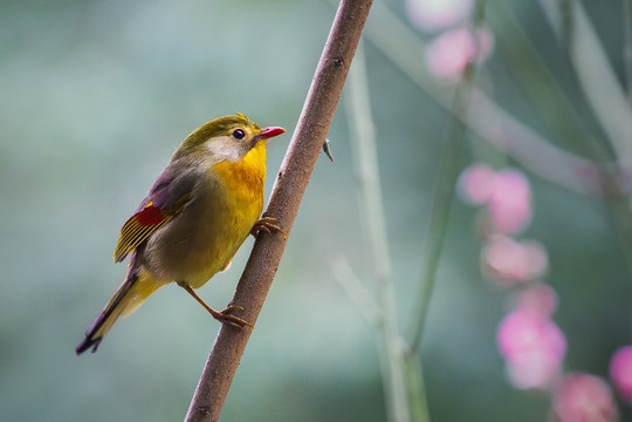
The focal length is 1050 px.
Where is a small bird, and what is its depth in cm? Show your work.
Position in the image: (193, 219)
Endpoints: (95, 351), (256, 126)
Span in pixels = √((256 − 95)² + (351 − 126)²) = 277 px
Actual span ≈ 12.2 cm
Distance from the camera = focal length × actual span ÷ span in pixels = 1050 × 12.2 ÷ 277 = 46.2 cm
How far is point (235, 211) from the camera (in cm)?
45.3
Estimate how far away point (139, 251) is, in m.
0.47
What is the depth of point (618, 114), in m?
0.61
